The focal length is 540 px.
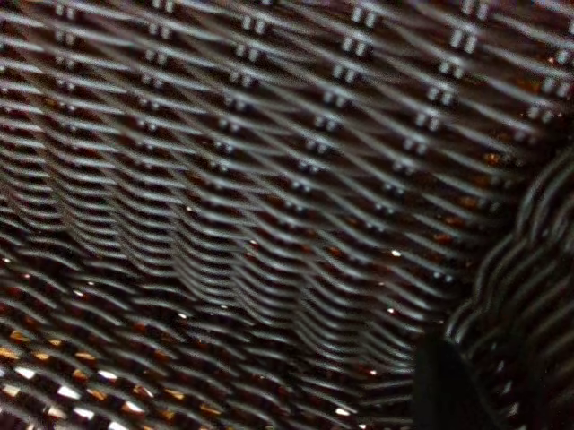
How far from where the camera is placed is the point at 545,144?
0.455 feet

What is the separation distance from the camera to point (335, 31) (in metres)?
0.142

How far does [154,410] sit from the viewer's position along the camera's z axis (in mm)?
190

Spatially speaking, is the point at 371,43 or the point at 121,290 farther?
the point at 121,290

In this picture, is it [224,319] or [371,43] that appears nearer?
[371,43]

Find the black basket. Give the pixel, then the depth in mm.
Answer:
(269, 197), 168 mm

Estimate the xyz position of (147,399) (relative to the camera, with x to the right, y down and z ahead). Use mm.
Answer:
(-47, 63, 192)

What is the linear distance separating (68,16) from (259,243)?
8.9cm

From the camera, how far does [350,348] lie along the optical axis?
183mm

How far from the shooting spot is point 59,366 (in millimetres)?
194

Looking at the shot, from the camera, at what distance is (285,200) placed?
0.552ft

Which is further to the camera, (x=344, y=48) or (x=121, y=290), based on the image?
(x=121, y=290)

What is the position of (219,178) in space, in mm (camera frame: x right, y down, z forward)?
(-19, -13, 166)

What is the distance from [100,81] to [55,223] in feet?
0.208

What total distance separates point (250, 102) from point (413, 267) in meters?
0.068

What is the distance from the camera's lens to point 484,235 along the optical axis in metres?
0.152

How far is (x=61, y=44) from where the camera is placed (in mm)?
166

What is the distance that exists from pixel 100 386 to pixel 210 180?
0.085 meters
